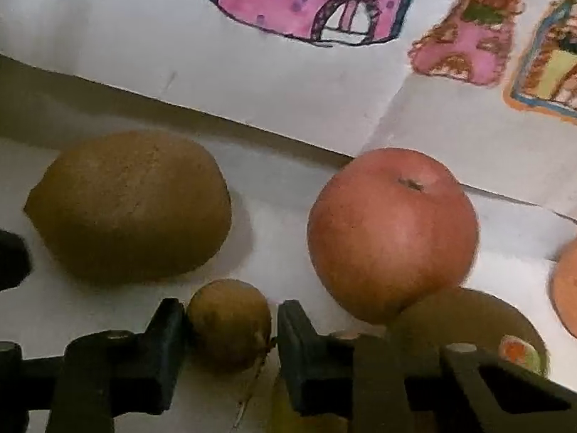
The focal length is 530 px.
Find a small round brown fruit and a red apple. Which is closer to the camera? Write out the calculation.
Small round brown fruit: at (230, 317), depth ~ 13.8 cm
Red apple: at (393, 227), depth ~ 17.8 cm
Depths: 13.8 < 17.8
Closer to the camera: small round brown fruit
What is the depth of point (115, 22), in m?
0.178
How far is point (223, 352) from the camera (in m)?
0.138
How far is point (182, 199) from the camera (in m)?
0.162
